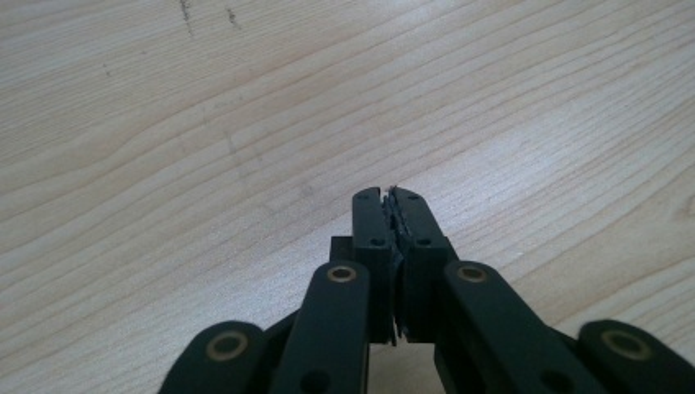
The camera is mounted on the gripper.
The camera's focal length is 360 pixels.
- the spot at pixel [448, 155] camera range (cm): 13.8
- less depth (the spot at pixel [433, 210] vs the spot at pixel [27, 102]): spot at pixel [433, 210]
- camera distance difference the spot at pixel [251, 92] vs the spot at pixel [454, 176] (cm): 2.1
